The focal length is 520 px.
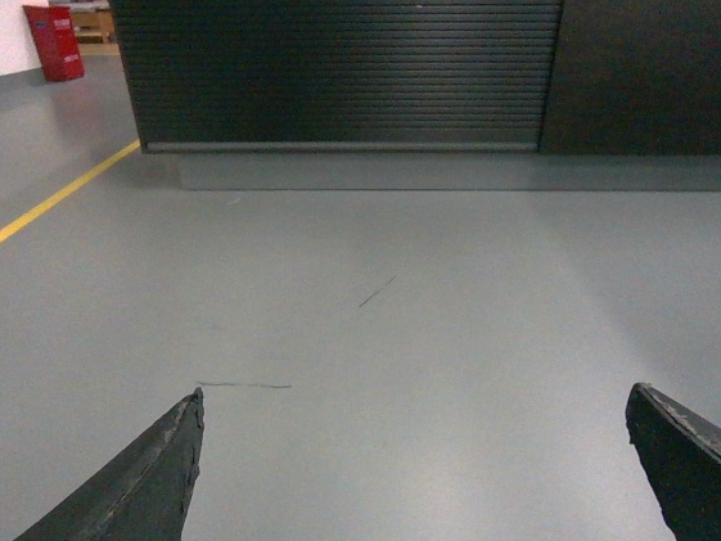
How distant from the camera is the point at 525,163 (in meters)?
1.81

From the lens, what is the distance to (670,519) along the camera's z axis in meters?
0.08

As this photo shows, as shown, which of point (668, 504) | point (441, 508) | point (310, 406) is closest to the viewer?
point (668, 504)

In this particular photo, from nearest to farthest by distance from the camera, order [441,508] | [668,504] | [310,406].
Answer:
[668,504] < [441,508] < [310,406]

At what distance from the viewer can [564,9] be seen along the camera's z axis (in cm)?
151.8

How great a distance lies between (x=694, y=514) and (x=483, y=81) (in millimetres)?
1710

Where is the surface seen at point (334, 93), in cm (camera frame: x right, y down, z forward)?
(-8.2, -56.6, 166.2)

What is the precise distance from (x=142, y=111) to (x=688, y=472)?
1865mm

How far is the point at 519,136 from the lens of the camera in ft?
5.60

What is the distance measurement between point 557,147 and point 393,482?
131.6 cm

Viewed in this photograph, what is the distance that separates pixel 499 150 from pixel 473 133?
112 mm

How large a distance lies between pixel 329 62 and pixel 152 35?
0.55 m

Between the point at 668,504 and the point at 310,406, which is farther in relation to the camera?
the point at 310,406

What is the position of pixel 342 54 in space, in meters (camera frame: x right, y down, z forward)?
(-0.055, -0.666, 1.608)

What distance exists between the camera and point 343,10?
61.09 inches

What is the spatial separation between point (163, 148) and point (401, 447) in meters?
1.37

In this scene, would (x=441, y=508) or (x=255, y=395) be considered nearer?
(x=441, y=508)

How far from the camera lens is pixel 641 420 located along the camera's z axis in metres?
0.09

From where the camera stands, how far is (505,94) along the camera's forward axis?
1649mm

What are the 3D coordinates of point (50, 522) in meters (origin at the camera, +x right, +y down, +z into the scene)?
(-0.041, 0.033, 0.066)

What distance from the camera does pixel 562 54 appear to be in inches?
61.89

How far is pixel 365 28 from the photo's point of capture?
1573mm
